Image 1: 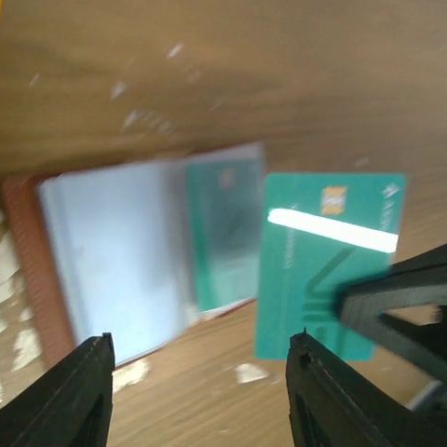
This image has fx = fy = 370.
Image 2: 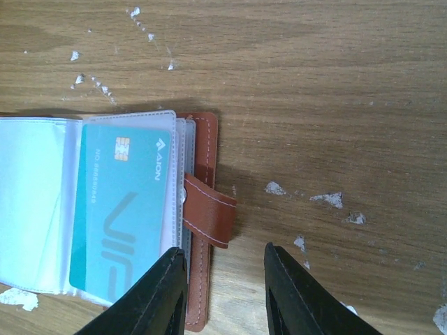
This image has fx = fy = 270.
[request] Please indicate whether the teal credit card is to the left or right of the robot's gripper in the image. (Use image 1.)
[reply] right
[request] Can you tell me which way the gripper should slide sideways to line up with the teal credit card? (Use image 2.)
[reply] left
